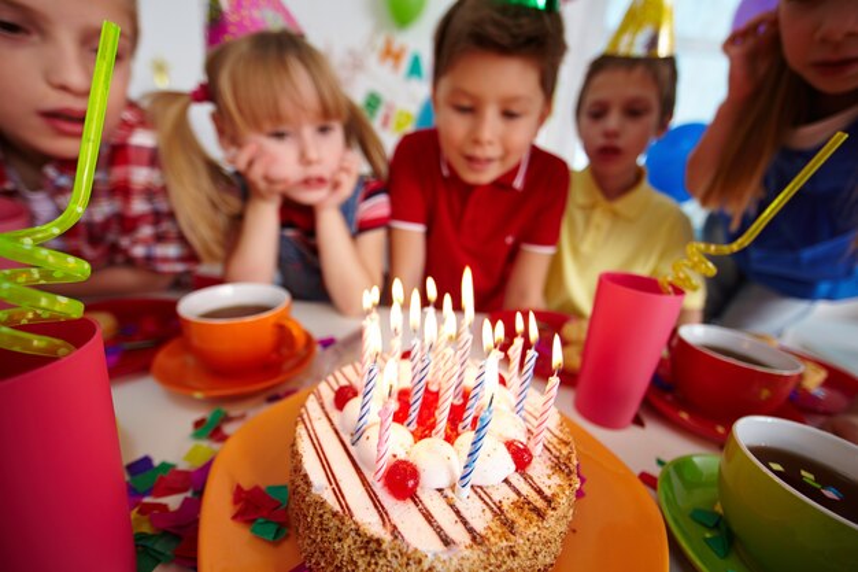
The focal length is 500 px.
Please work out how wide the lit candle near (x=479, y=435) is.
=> 5 mm.
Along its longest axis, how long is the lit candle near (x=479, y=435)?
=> 70 mm.
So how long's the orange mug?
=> 97 mm.
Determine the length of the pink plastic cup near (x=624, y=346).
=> 109 mm.
